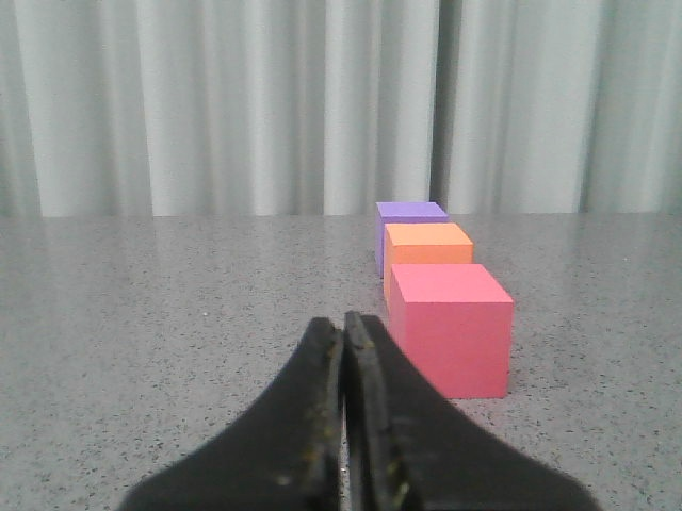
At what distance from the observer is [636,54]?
2.304 ft

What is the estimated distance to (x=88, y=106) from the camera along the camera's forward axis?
0.693 meters

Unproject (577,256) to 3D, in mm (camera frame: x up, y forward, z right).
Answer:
(-25, 553, 247)

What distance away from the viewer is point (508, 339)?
29.3 cm

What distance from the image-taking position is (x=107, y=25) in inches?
26.54

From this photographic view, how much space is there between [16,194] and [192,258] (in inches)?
13.67

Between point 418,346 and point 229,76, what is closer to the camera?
point 418,346

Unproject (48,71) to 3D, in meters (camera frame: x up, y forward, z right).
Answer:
(0.199, 0.655, -0.365)

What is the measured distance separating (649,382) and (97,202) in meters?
0.677

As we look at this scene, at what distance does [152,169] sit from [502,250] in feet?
1.488

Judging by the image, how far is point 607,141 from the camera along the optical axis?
0.747 metres

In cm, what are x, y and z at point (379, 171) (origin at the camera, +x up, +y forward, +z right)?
(8.5, 74.2, 5.4)

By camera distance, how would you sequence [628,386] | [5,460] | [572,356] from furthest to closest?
[572,356], [628,386], [5,460]

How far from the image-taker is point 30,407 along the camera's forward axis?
29.4 centimetres

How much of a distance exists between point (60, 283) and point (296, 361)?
44.8 cm

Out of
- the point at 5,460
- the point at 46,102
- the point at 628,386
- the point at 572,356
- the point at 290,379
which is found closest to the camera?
the point at 290,379

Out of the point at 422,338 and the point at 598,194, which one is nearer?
the point at 422,338

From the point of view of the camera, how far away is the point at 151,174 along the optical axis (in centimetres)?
69.7

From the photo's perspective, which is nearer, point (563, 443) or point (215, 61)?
point (563, 443)

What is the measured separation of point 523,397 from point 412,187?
1.471ft

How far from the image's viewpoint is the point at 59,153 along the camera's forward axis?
0.683 metres

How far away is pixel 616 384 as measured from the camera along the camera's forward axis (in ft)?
1.046

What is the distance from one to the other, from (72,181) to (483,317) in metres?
0.611
